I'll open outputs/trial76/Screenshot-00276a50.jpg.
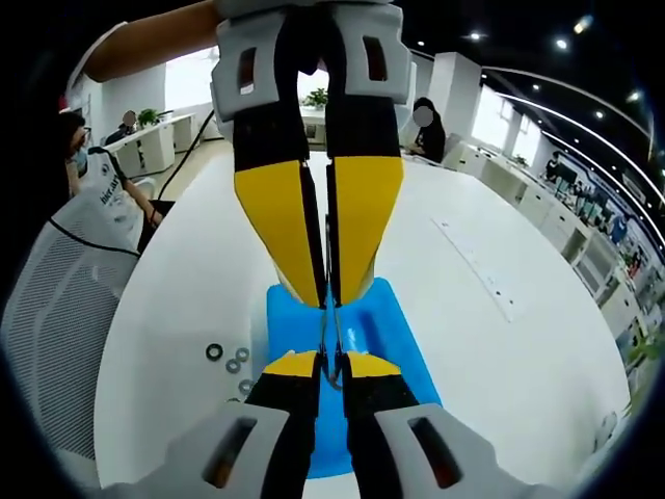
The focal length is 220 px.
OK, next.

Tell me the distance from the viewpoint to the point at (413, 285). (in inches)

11.6 inches

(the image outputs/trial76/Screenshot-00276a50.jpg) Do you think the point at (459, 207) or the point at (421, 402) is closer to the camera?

the point at (421, 402)

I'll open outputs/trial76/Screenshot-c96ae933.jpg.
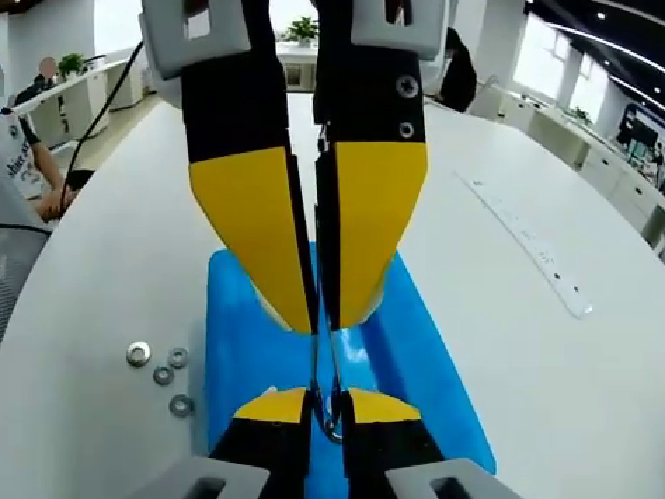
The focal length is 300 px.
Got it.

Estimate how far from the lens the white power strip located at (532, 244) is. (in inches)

12.6 inches

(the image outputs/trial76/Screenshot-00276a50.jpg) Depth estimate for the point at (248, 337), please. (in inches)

8.1 inches

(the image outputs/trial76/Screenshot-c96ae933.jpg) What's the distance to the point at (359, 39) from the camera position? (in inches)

2.1 inches

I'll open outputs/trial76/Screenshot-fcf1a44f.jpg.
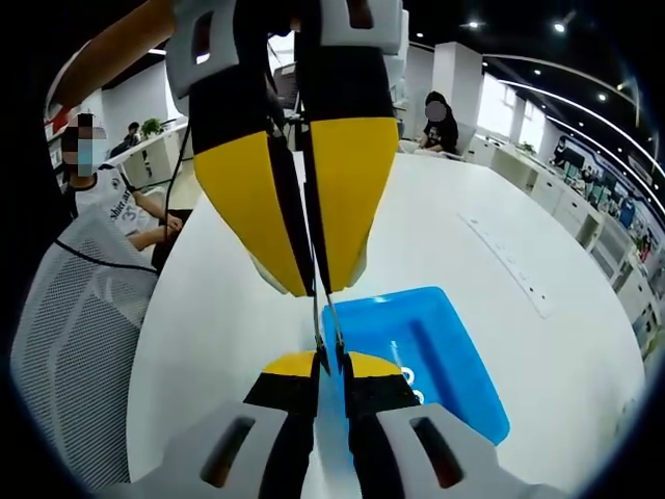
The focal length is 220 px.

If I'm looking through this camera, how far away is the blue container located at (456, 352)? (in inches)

6.5 inches

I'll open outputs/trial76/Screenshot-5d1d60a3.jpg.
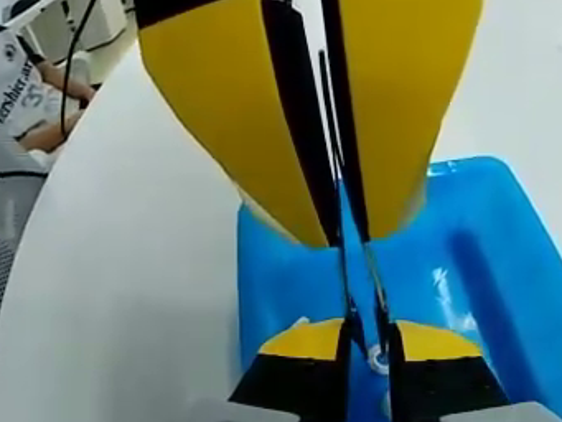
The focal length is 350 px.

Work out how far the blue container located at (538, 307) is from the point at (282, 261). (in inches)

4.6 inches

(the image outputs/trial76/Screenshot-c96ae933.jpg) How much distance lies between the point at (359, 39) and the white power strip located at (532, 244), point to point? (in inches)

14.5 inches

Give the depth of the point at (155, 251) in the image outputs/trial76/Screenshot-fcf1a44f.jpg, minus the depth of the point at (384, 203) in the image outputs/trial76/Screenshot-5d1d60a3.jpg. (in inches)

21.1 inches

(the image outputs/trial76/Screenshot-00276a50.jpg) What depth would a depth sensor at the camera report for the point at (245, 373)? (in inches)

6.9 inches

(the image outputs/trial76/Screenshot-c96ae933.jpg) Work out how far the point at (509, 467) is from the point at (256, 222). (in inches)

8.4 inches

